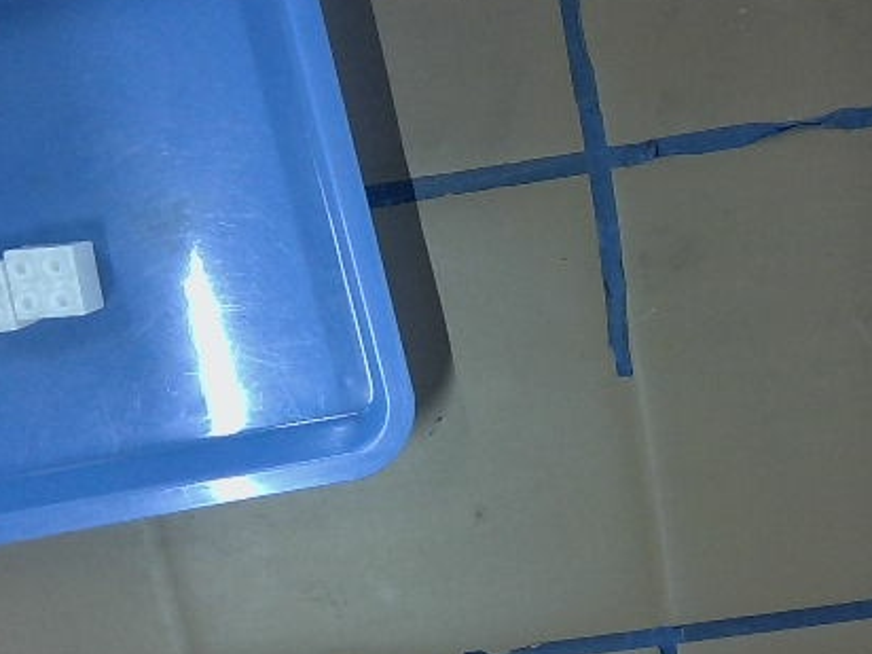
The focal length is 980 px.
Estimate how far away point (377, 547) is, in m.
0.48
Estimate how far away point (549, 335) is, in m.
0.46
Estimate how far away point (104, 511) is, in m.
0.45
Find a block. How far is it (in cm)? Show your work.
Position in the image: (51, 278)
Edges: (50, 246), (57, 316)
Apparent size = sqrt((57 - 50)^2 + (316 - 246)^2) = 70 px
True size ≈ 3.1 cm
Depth = focal length * true size / apparent size = 980 * 3.1 / 70 = 43.4 cm
